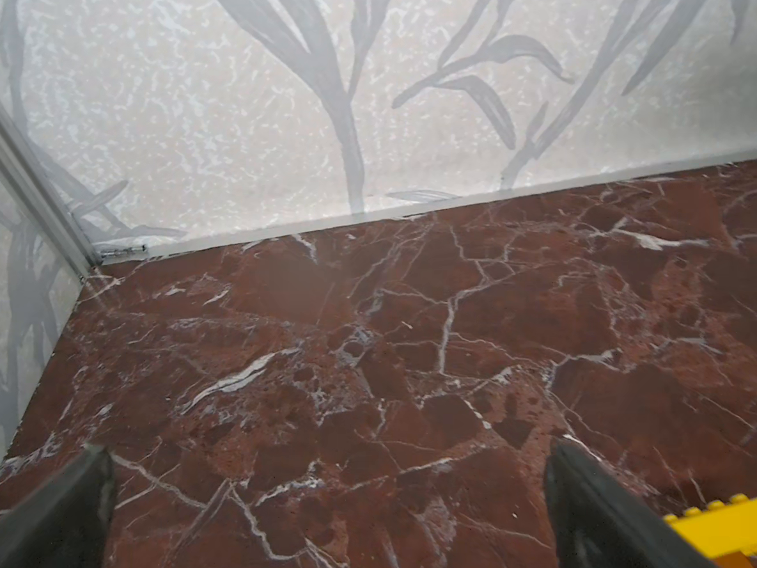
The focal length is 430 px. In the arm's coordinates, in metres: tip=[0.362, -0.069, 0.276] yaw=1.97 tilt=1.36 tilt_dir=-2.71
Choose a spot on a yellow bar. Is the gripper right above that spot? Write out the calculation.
Yellow bar: pixel (726, 526)
Where the gripper would land: below the image
Gap right in the image ≈ 0.213 m
Gap up in the image ≈ 0.051 m
Image right, in the arm's axes = (cos(yaw), sin(yaw)) = (cos(1.97), sin(1.97)) = (-0.389, 0.921)
Image up, in the arm's axes = (-sin(yaw), cos(yaw)) = (-0.921, -0.389)
Move = gap right × image right + gap up × image up = 0.213 × (-0.389, 0.921) + 0.051 × (-0.921, -0.389) = (-0.130, 0.176) m
Goal = tip + move = (0.362, -0.069) + (-0.130, 0.176) = (0.232, 0.107) m
Length of the move = √((-0.130)² + 0.176²) = 0.219 m
Lined up (within 0.02 m)? 0.219 ≥ 0.02, so no
